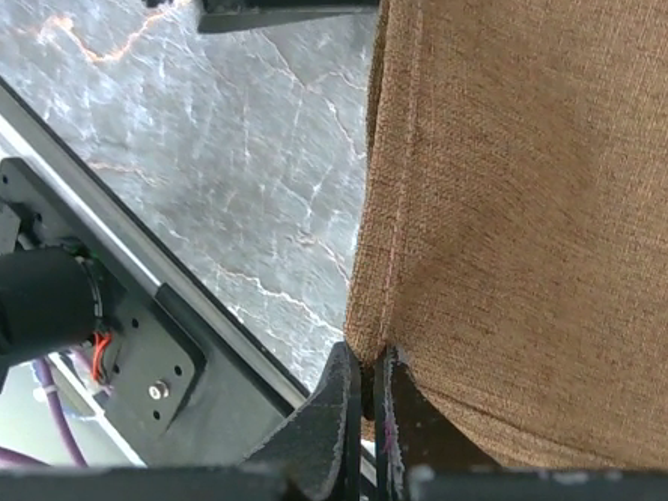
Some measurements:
[request] camera distance: pixel (507, 306) less than pixel (86, 354)?
[reply] yes
[request] How big is the depth gap between pixel (54, 318) and pixel (501, 417) (centimeters)?
[reply] Behind pixel (501, 417), at a greater camera distance, sits pixel (54, 318), by 12.5 cm.
[request] Which is nearest the camera out of pixel (197, 148) and pixel (614, 271)?
[reply] Between pixel (197, 148) and pixel (614, 271), the one more in the foreground is pixel (614, 271).
[request] What's the straight distance from pixel (614, 271) over to pixel (644, 342) (centimeters)?
[reply] The real-world distance between pixel (614, 271) and pixel (644, 342) is approximately 2.6 cm.
[request] Camera distance of pixel (644, 342) (centimeters)?
[reply] The z-distance from the camera to pixel (644, 342) is 18.7 cm.
[request] How much is the distance from pixel (501, 417) to pixel (197, 148) (centimeters)?
[reply] The segment joining pixel (501, 417) and pixel (197, 148) has a length of 20.0 cm.
[request] What's the length of the vector from pixel (86, 354) to pixel (54, 318) (centimeters)?
[reply] Taking depth into account, pixel (86, 354) and pixel (54, 318) are 6.0 cm apart.
